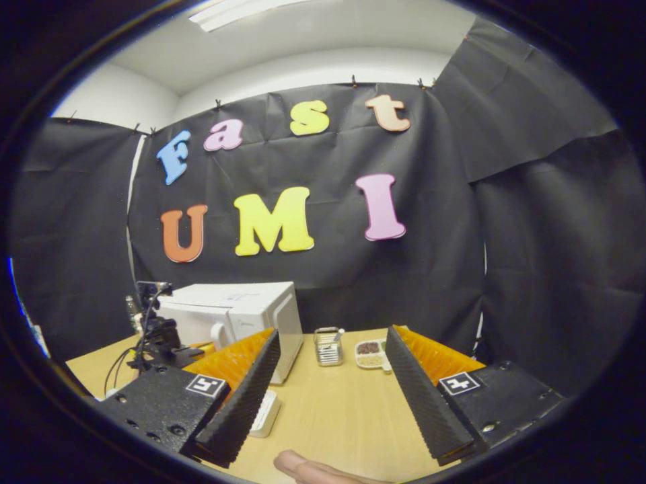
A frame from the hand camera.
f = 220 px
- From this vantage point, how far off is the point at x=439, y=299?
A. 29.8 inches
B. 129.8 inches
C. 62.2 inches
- A. 29.8 inches
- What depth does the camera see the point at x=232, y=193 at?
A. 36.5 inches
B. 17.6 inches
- A. 36.5 inches
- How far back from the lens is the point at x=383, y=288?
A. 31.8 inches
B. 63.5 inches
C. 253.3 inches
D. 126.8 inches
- A. 31.8 inches
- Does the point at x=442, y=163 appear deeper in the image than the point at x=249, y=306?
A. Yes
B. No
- A. Yes
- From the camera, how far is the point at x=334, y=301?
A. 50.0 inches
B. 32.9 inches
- B. 32.9 inches
